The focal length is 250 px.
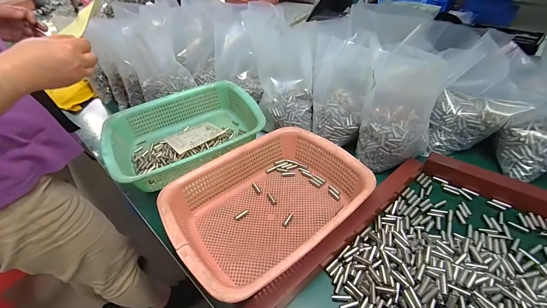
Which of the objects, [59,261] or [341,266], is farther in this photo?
[59,261]

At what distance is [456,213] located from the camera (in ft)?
1.316

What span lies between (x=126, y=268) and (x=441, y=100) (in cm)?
92.1

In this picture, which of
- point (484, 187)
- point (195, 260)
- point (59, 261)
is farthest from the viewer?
point (59, 261)

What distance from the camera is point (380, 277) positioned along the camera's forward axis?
324 millimetres

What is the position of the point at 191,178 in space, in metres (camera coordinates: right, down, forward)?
(-0.135, 0.040, 0.411)

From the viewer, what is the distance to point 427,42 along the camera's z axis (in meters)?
0.495

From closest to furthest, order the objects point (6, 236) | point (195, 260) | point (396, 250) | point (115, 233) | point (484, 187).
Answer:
point (195, 260) → point (396, 250) → point (484, 187) → point (6, 236) → point (115, 233)

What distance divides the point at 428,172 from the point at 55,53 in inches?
24.79

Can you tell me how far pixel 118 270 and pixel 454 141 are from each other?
35.36 inches

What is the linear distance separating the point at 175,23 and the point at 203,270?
2.182ft

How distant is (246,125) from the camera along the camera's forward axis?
0.580 metres

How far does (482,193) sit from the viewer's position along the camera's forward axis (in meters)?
0.420

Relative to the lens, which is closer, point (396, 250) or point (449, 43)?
point (396, 250)

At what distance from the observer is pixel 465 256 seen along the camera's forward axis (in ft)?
1.092

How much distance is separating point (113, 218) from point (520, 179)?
5.768 ft

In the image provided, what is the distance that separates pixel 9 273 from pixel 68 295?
24.1cm

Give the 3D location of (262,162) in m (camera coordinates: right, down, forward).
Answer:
(-0.023, 0.016, 0.498)

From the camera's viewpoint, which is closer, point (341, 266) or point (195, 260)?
point (195, 260)

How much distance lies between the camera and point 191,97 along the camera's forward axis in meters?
0.603

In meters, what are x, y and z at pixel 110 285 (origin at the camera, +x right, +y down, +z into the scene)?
(-0.471, 0.379, 0.724)

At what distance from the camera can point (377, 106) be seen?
508mm

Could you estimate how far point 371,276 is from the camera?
1.074 feet
